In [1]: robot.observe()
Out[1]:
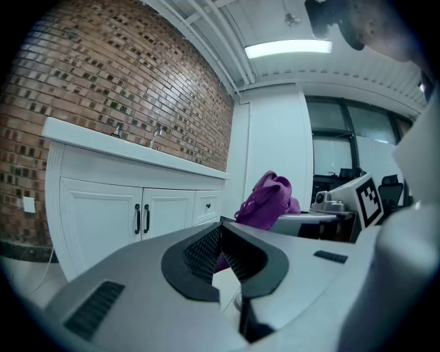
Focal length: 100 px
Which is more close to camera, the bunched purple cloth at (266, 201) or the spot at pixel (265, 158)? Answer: The bunched purple cloth at (266, 201) is closest.
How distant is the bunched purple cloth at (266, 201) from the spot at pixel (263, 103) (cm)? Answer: Just about 225.2 cm.
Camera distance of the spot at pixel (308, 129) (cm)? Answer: Estimated at 126.1 cm.
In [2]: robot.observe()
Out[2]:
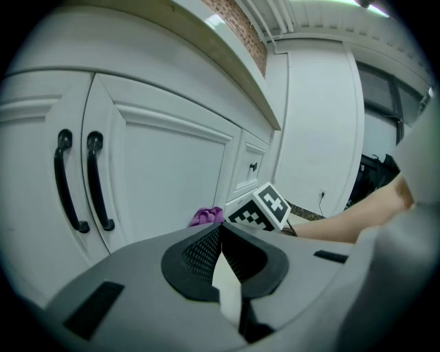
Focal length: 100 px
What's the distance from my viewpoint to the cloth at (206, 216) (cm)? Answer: It's roughly 22.5 cm from the lens.
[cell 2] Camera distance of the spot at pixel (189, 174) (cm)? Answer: Somewhere near 18.3 cm.
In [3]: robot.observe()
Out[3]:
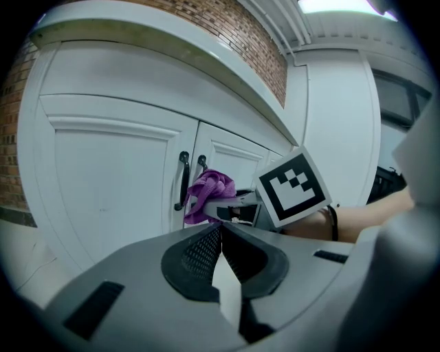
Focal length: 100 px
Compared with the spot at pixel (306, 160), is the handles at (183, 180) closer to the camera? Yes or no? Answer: No
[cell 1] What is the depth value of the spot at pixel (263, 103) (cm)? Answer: Its depth is about 168.9 cm.
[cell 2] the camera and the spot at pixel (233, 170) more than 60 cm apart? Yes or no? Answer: No
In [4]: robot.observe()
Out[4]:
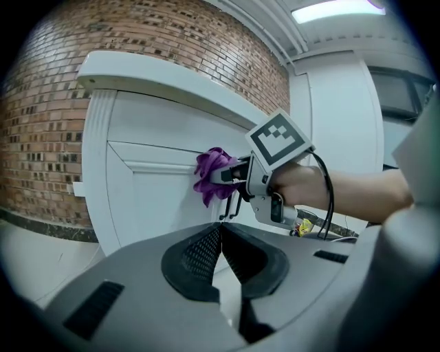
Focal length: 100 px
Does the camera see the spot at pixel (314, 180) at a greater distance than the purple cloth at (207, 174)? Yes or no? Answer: No
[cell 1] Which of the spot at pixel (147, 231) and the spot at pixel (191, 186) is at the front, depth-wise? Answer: The spot at pixel (147, 231) is closer.
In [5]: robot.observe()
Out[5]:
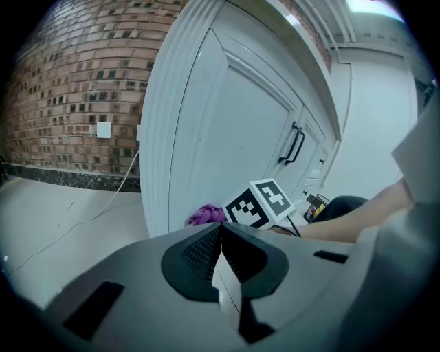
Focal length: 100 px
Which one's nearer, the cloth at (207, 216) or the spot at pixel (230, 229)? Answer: The spot at pixel (230, 229).
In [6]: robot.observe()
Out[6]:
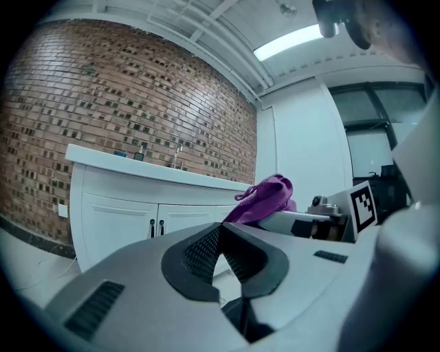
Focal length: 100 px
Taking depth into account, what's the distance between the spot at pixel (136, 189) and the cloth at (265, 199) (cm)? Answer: That's roughly 40.0 cm.
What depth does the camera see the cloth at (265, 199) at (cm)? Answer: I'd estimate 11.6 cm.
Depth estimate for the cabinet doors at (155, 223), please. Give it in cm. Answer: 34.3 cm or so.
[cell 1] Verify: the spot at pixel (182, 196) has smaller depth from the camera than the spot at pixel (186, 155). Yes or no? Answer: Yes
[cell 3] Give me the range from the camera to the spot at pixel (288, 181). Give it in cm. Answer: Somewhere near 9.0 cm.
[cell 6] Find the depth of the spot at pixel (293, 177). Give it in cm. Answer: Its depth is about 129.3 cm.
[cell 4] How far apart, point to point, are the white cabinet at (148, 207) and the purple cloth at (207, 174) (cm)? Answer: Roughly 13.8 cm in a straight line.
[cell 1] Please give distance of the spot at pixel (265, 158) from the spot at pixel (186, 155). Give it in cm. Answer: Approximately 120.7 cm.
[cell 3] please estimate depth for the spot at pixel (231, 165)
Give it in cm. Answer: About 27.1 cm from the camera.
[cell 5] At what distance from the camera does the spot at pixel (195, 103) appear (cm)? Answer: I'd say 12.8 cm.
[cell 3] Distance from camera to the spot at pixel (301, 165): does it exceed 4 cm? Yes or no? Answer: Yes
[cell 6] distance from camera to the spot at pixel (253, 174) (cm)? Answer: I'd estimate 169.0 cm.
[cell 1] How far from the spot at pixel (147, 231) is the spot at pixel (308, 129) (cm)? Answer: 212.9 cm or so.
